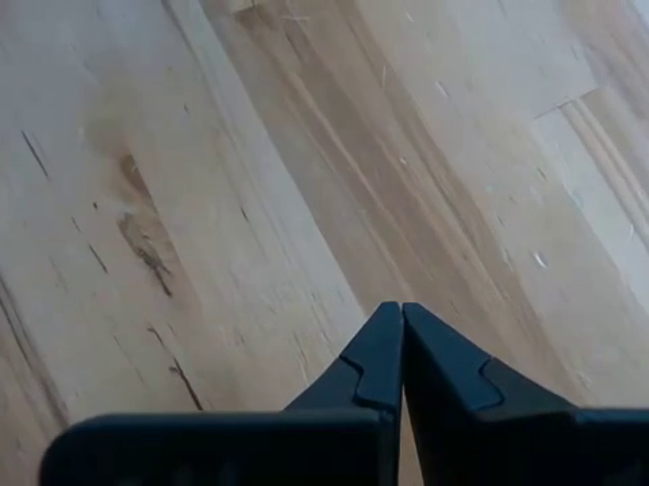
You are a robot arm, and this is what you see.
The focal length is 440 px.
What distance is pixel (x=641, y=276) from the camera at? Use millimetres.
The camera is 148 millimetres from pixel (x=641, y=276).
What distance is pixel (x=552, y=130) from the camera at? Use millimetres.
The camera is 162 millimetres from pixel (x=552, y=130).
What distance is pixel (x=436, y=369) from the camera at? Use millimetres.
The camera is 73 millimetres from pixel (x=436, y=369).
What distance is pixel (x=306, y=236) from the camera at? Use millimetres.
The camera is 149 millimetres from pixel (x=306, y=236).
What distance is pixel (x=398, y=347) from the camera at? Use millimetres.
The camera is 78 millimetres from pixel (x=398, y=347).
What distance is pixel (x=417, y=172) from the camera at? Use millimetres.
The camera is 156 millimetres from pixel (x=417, y=172).
